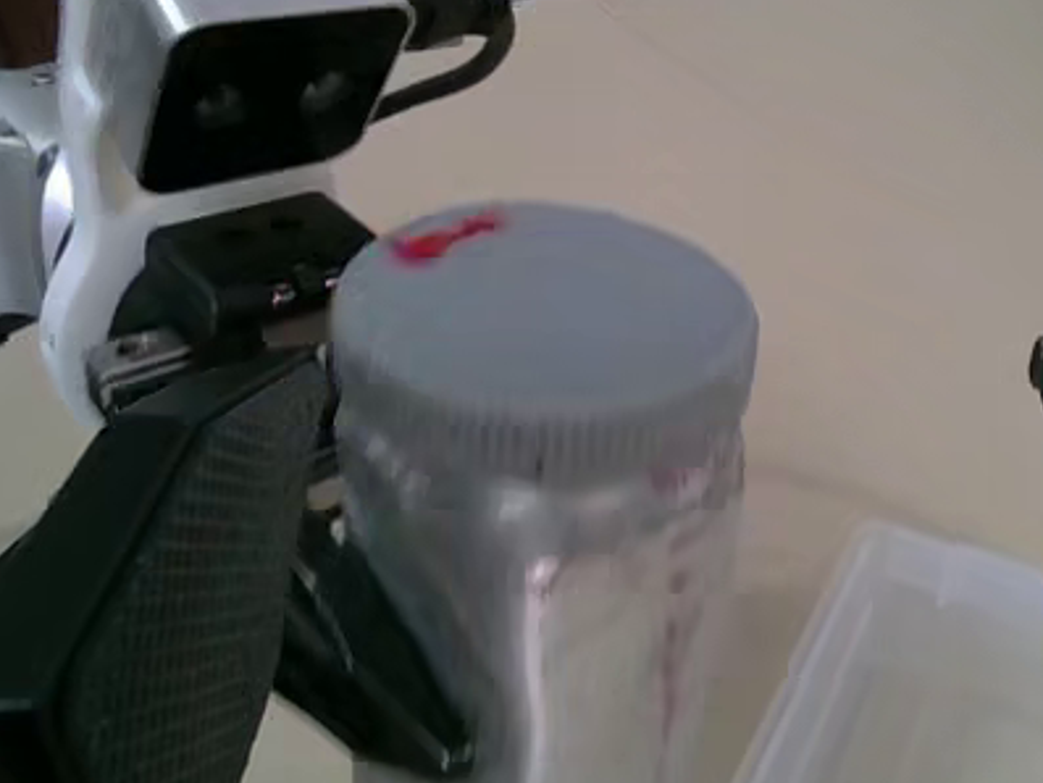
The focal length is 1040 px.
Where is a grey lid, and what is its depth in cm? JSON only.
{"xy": [529, 340], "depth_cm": 11.7}
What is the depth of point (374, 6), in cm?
14.9
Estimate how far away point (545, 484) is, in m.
0.112
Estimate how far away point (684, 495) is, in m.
0.121
